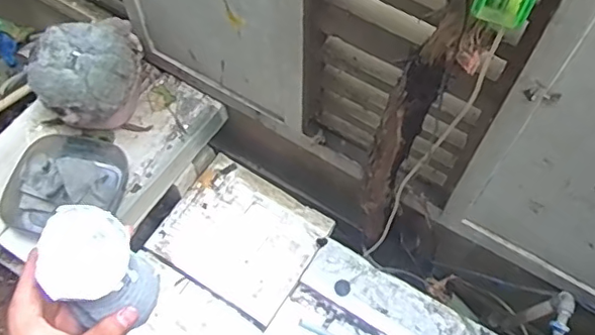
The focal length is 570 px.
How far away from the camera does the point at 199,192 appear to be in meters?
1.480

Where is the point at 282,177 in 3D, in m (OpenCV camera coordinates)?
(-0.043, 0.027, 1.608)

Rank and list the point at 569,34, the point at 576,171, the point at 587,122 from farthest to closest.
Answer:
1. the point at 576,171
2. the point at 587,122
3. the point at 569,34

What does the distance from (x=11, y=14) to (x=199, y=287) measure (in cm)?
101.6

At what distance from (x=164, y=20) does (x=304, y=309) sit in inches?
29.90

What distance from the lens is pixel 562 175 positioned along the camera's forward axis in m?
0.952

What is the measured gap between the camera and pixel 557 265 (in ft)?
3.912

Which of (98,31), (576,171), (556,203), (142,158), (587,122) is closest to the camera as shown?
(587,122)

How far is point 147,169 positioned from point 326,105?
0.448m

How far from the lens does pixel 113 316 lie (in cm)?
45.6

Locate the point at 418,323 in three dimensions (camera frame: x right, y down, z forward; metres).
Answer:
(0.287, 0.370, 1.348)

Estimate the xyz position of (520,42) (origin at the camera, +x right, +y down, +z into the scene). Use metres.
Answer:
(0.314, -0.176, 0.793)

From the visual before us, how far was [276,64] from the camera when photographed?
118.6cm

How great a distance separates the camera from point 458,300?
1.508 metres

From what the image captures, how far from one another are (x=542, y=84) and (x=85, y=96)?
2.924 feet

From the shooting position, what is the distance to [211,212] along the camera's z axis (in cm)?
146.0

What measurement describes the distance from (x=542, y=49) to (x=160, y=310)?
1009mm

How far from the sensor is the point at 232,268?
55.48 inches

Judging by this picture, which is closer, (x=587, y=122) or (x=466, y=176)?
(x=587, y=122)

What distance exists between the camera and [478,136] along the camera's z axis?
3.331 feet

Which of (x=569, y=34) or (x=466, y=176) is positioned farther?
(x=466, y=176)

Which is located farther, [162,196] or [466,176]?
[162,196]

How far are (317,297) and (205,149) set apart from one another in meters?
0.477
